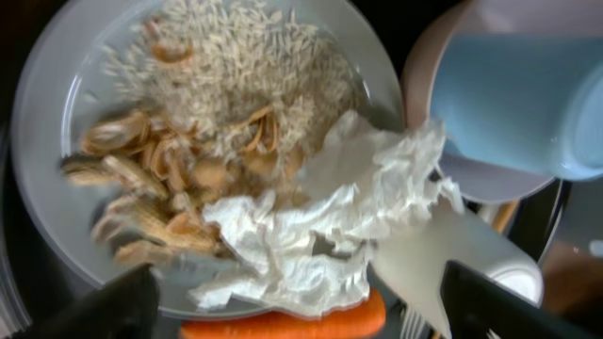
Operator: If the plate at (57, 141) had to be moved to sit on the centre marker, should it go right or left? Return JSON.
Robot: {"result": "right"}
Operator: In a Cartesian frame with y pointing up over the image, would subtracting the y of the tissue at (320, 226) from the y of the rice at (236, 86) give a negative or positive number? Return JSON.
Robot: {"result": "positive"}
